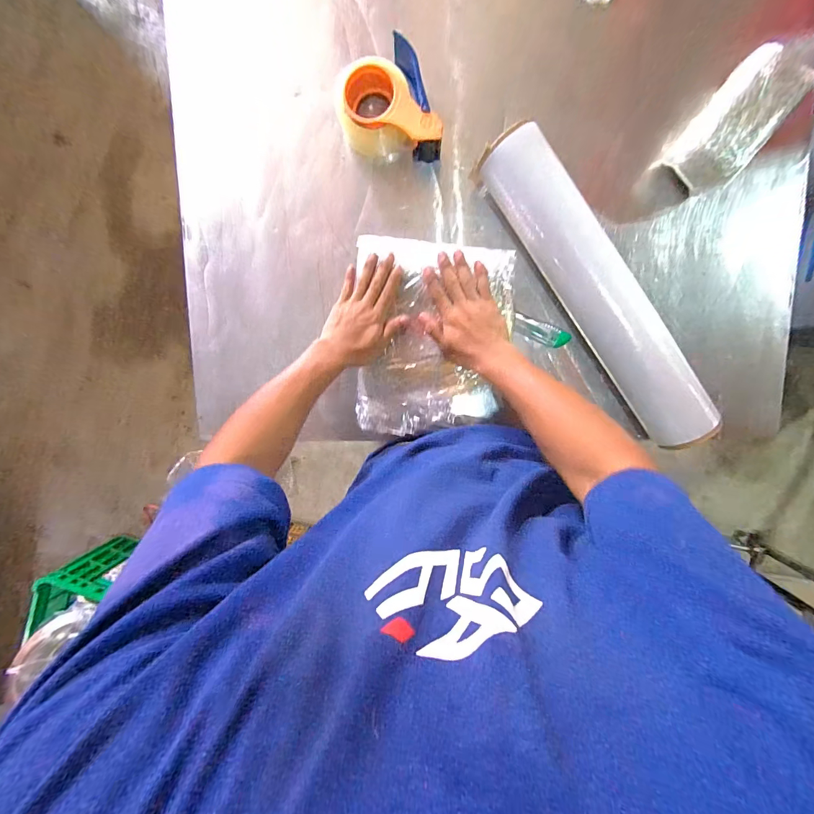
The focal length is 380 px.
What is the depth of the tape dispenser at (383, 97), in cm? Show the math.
Edges: (393, 32), (393, 160)
Physical size ≈ 19.3 cm
Size in pixels = 160 - 32 = 128 px
Depth = focal length · physical size / size in pixels = 380 · 19.3 / 128 = 57.3 cm
